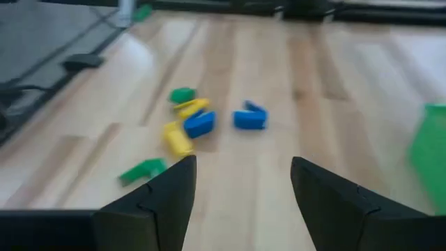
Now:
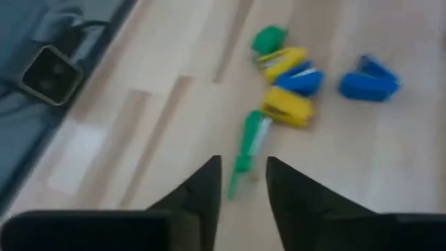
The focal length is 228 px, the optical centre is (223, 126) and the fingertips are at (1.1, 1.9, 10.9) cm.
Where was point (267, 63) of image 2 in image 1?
[182, 109]
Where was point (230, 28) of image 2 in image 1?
[154, 91]
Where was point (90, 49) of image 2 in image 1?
[26, 107]
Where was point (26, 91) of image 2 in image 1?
out of view
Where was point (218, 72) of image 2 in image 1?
[144, 118]
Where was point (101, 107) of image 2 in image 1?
[31, 150]
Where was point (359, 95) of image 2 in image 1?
[245, 124]
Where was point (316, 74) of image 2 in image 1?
[213, 113]
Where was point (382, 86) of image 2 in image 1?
[258, 117]
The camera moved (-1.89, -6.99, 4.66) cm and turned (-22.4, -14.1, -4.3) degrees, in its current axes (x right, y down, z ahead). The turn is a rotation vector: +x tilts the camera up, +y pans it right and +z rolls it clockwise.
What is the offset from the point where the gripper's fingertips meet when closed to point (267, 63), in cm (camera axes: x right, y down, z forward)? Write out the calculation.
In image 1: (182, 109)
Lens distortion: small
Corrected for the turn = (182, 109) rotated by (22.4, 14.1, 4.3) degrees = (243, 11)
Disparity in y = 11 - 63 = -52 px
Pixels from centre = 11 - 126 = -115 px
Depth = (focal length × move down - pixels from centre × move ahead) / disparity = (228 × (-6.99) - (-115) × 4.66) / (-52) = (-1593.72 - (-535.9)) / (-52) = -1057.82 / (-52) = 20.3 cm
Right of the camera ≈ 4.0 cm
Down from the camera ≈ -5.7 cm
From the fingertips = (right, down, depth) - fingertips = (4.0, -5.7, 20.3) - (1.1, 1.9, 10.9) = (2.9, -7.6, 9.4) cm
Would closing now pinch that exact spot? no
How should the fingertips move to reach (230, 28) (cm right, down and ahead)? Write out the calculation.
In image 1: (154, 91)
Lens distortion: small
Corrected for the turn = (154, 91) rotated by (22.4, 14.1, 4.3) degrees = (214, -12)
Disparity in y = -12 - 28 = -40 px
Pixels from centre = -12 - 126 = -138 px
Depth = (focal length × move down - pixels from centre × move ahead) / disparity = (228 × (-6.99) - (-138) × 4.66) / (-40) = (-1593.72 - (-643.08)) / (-40) = -950.64 / (-40) = 23.8 cm
Right of the camera = (x - centre x) × depth / focal length = (230 - 223) × 23.8 / 228 = 0.7 cm
Down from the camera = (y - centre y) × depth / focal length = (28 - 126) × 23.8 / 228 = -10.2 cm
From the fingertips = (right, down, depth) - fingertips = (0.7, -10.2, 23.8) - (1.1, 1.9, 10.9) = (-0.4, -12.1, 12.9) cm
Would closing now pinch that exact spot? no
